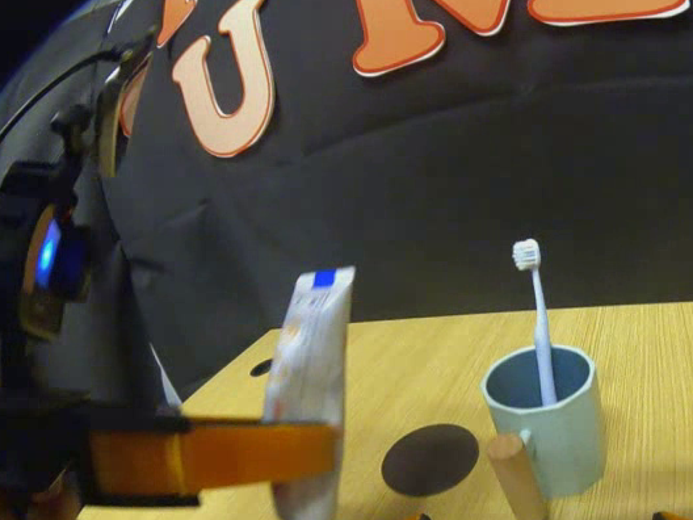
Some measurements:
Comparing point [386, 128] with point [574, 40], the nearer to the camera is point [574, 40].
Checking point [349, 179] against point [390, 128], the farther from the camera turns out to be point [349, 179].
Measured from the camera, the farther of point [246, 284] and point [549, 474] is point [246, 284].
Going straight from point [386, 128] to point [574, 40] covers 23.8 cm.
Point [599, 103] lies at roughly 33.0 cm from the camera.
